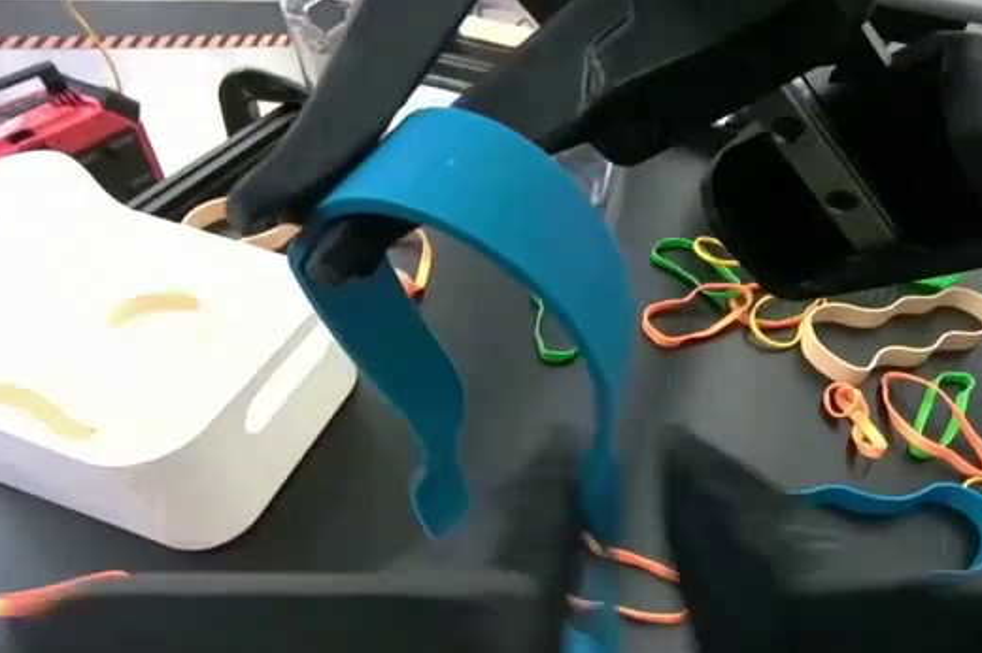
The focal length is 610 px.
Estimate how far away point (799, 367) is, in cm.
36.9
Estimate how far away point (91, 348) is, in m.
0.315
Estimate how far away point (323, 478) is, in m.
0.288
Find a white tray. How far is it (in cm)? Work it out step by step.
Position in the image: (167, 372)
Edges: (51, 501), (179, 227)
Size in pixels = sqrt((179 - 51)^2 + (501 - 227)^2) = 302 px
True size ≈ 13.9 cm
Distance from the camera = focal length * true size / size in pixels = 610 * 13.9 / 302 = 28.1 cm
